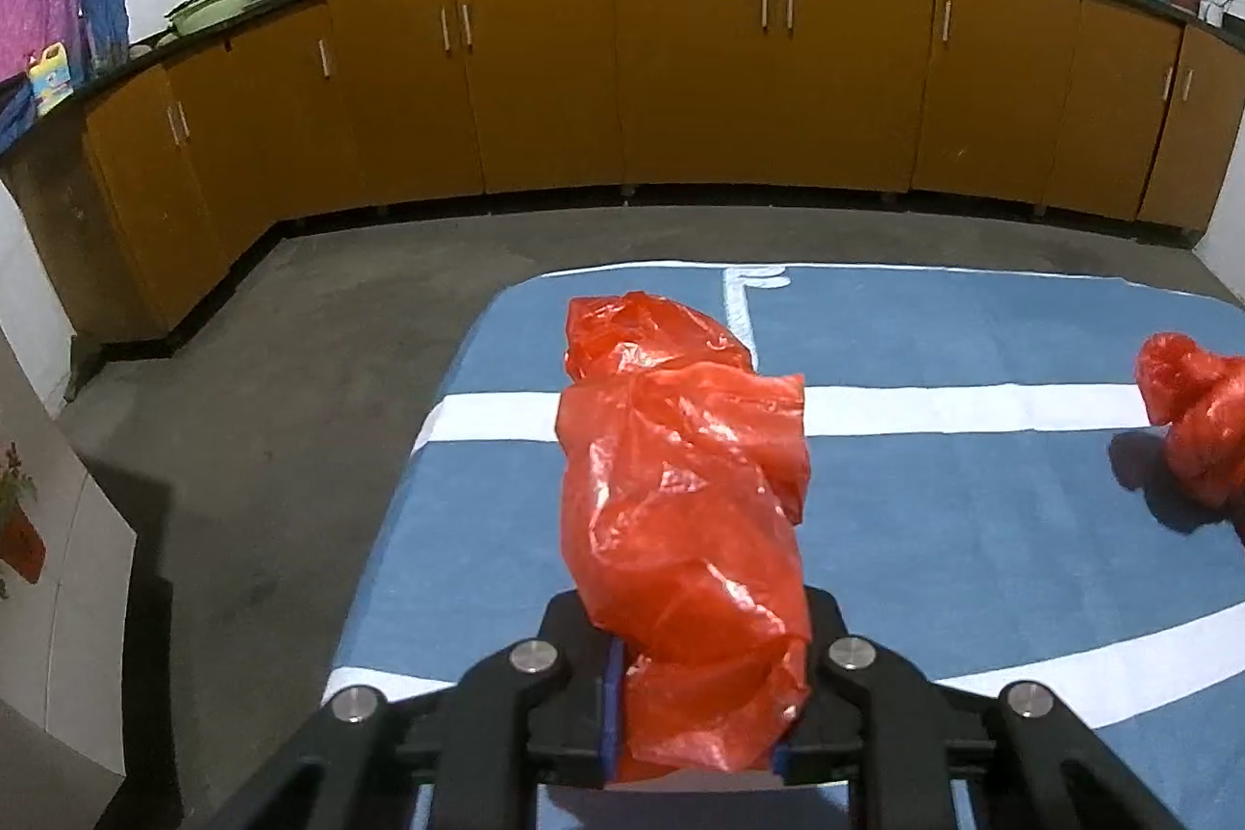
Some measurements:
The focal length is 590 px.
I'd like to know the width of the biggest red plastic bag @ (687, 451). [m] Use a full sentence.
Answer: The biggest red plastic bag @ (687, 451) is roughly 0.036 m across.
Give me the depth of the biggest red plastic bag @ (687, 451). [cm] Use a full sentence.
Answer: From the viewpoint of this photo, the biggest red plastic bag @ (687, 451) is 9.4 cm away.
